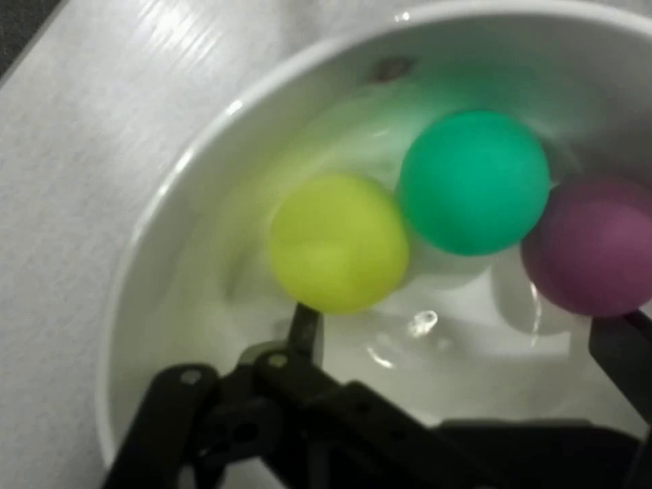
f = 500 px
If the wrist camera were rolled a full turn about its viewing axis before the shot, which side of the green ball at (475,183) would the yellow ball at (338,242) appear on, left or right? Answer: left
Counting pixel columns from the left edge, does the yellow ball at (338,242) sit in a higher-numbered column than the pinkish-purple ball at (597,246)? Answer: no
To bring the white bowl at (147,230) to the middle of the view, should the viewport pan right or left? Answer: left
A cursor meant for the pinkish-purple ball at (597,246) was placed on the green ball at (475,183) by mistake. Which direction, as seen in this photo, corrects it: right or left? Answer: right
